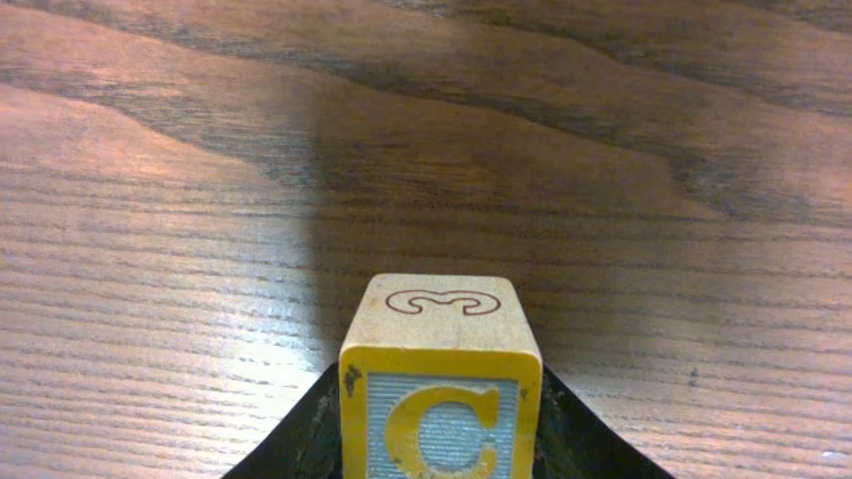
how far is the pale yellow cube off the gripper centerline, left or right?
0.3 cm to the right
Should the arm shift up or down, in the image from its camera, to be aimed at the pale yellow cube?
Up
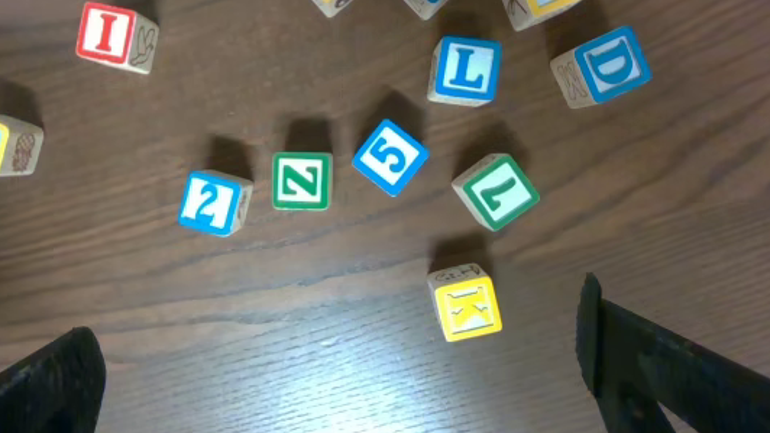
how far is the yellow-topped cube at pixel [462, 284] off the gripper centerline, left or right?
7.0 cm to the right
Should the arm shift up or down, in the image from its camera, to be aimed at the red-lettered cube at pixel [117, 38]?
Up
